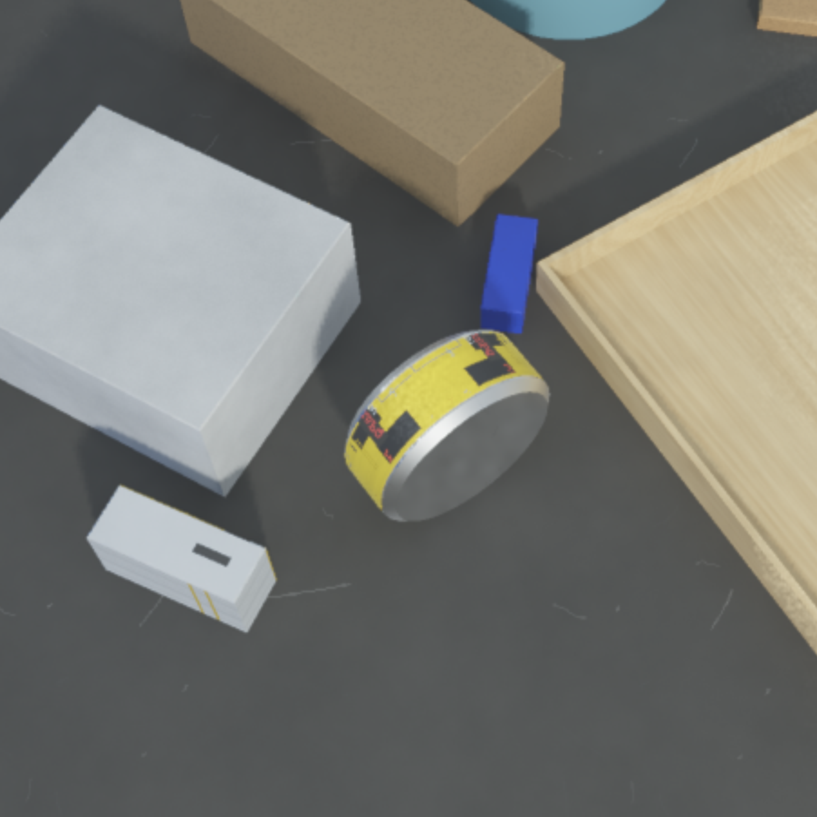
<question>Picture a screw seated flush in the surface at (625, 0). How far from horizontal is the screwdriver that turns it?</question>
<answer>~1 deg</answer>
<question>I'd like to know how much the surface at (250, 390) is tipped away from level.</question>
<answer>~90 deg</answer>
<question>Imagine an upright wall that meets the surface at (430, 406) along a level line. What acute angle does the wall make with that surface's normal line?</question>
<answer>~16 deg</answer>
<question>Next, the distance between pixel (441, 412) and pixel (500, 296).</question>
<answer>~116 millimeters</answer>
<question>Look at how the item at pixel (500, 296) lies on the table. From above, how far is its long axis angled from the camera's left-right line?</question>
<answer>~80 deg</answer>
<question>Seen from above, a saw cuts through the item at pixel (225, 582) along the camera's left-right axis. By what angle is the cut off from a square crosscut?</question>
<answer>~60 deg</answer>
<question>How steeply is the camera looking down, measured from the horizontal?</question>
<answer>~62 deg</answer>
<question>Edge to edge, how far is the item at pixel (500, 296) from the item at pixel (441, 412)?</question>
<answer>~37 millimeters</answer>
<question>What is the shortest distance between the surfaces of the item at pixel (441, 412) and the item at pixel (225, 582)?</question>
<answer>~47 millimeters</answer>
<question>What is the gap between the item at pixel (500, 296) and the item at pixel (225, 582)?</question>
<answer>~150 millimeters</answer>
